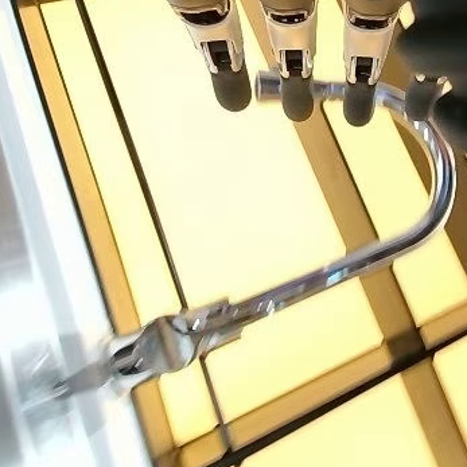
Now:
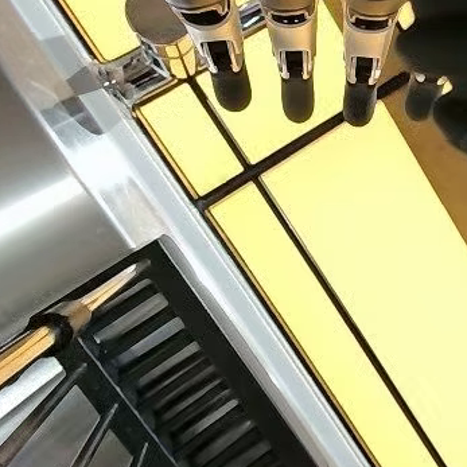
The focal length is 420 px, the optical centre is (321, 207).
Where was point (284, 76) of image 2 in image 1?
on the gripper
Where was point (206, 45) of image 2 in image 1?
on the gripper
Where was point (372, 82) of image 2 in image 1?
on the gripper
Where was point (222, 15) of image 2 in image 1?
on the gripper
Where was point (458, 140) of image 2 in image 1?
on the gripper
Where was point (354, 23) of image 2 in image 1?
on the gripper
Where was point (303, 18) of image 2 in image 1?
on the gripper
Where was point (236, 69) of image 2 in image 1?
on the gripper
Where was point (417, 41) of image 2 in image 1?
on the gripper
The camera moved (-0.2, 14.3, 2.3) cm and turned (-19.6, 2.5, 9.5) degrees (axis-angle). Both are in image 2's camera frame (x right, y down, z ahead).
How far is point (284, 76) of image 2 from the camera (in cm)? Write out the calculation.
In image 1: it moves with the camera, so can't triangulate
Estimated depth ≈ 18.5 cm
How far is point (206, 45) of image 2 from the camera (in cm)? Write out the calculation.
In image 1: it moves with the camera, so can't triangulate
Estimated depth ≈ 14.3 cm
